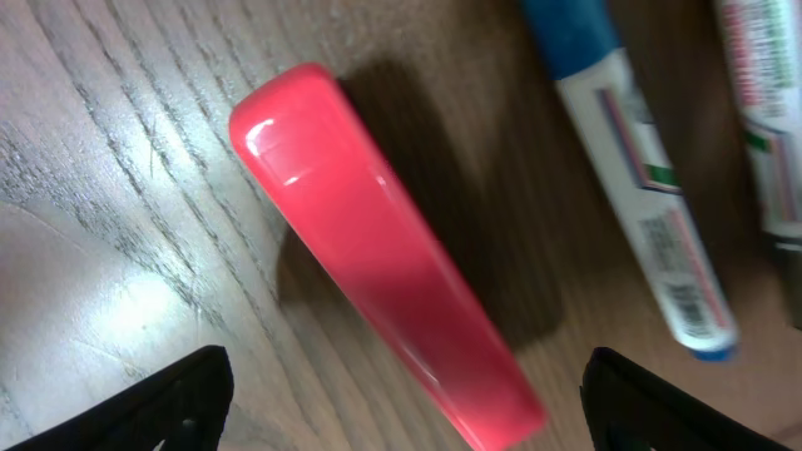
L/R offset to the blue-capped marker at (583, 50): Right 4.2 cm
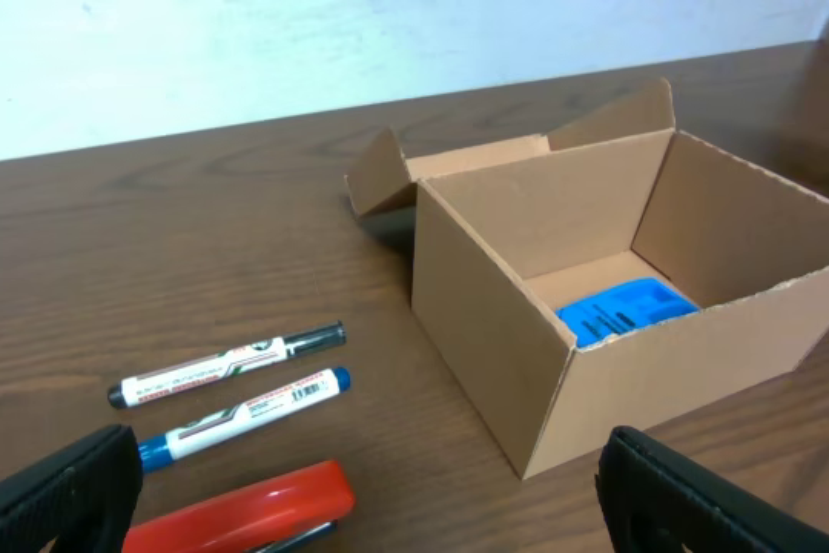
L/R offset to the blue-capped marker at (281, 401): Left 4.5 cm
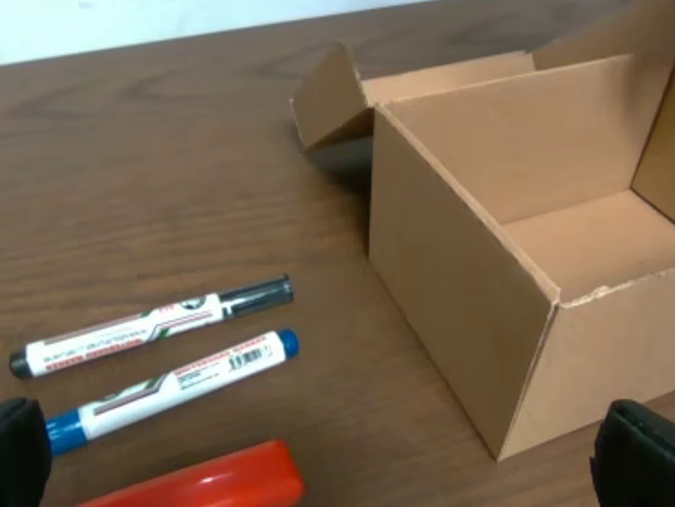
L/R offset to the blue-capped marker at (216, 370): Left 4.5 cm
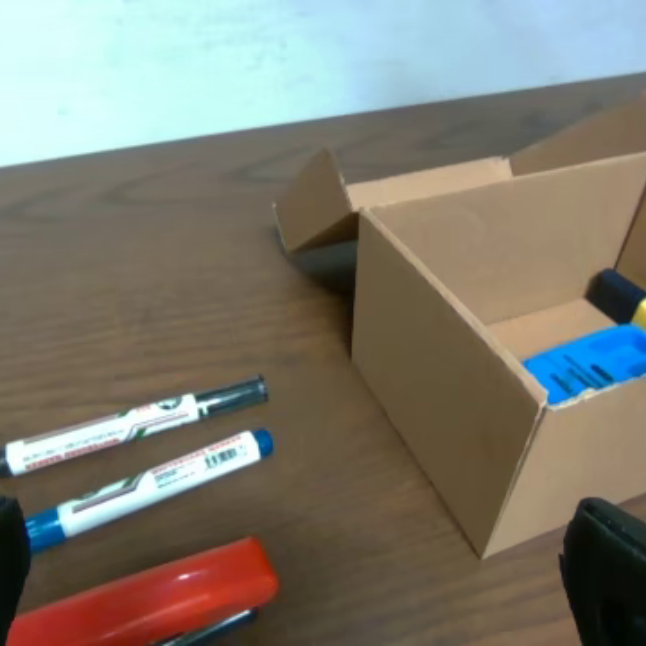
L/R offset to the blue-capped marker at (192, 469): Left 4.5 cm
